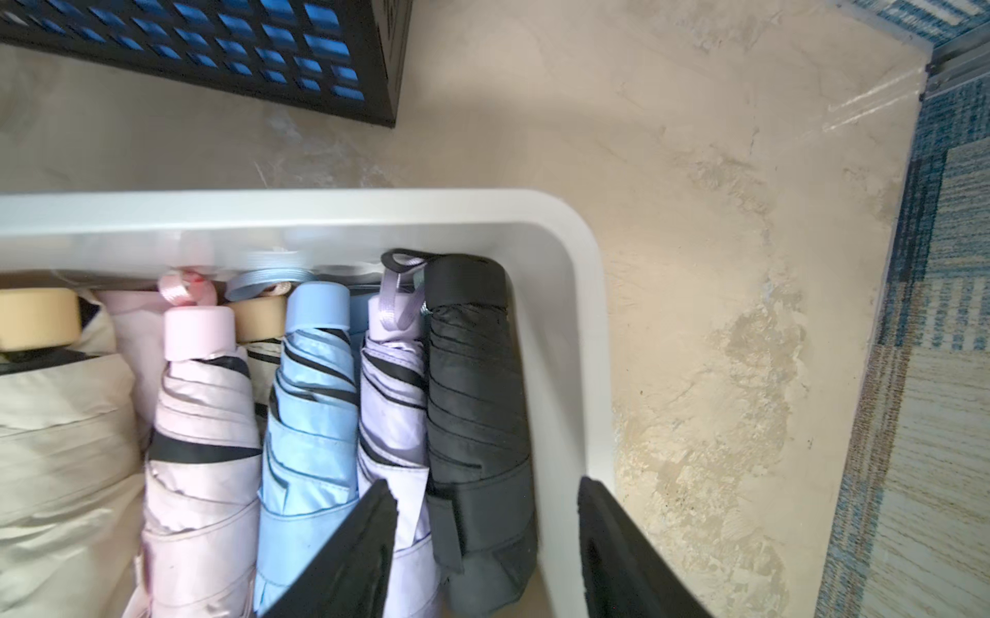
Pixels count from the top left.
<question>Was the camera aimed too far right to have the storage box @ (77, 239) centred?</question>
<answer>yes</answer>
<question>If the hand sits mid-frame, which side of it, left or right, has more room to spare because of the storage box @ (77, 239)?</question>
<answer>right</answer>
